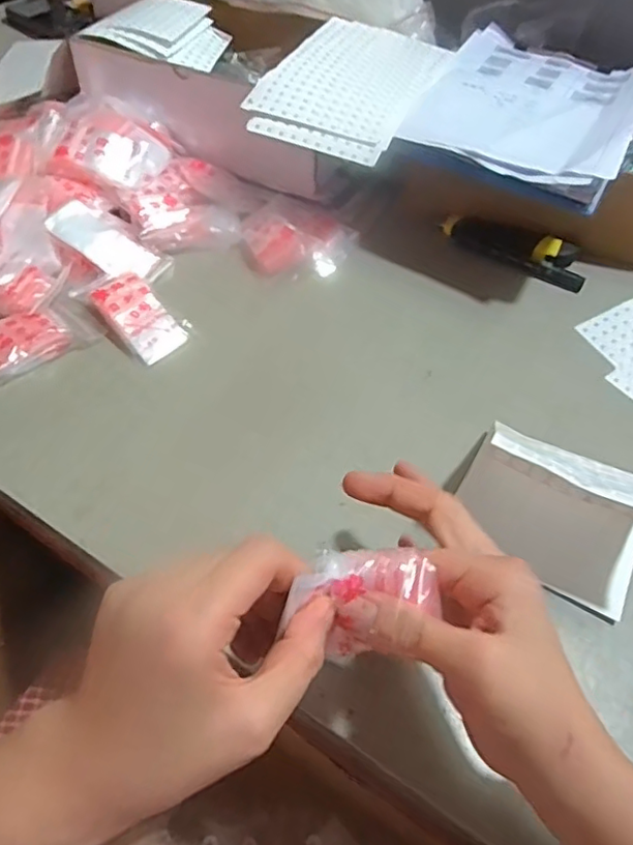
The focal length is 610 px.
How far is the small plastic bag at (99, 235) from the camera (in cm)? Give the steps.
Opposite edges: (59, 207), (153, 280)
True span across the line of sight ≈ 10.9 cm
Apparent span = √((153 - 59)² + (280 - 207)²) = 119 px
Distance = focal length × true span / apparent span = 610 × 10.9 / 119 = 55.9 cm
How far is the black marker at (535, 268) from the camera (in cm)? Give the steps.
Opposite edges: (475, 243), (583, 286)
True span across the line of sight ≈ 11.9 cm
Apparent span = √((583 - 475)² + (286 - 243)²) = 116 px
Distance = focal length × true span / apparent span = 610 × 11.9 / 116 = 62.6 cm
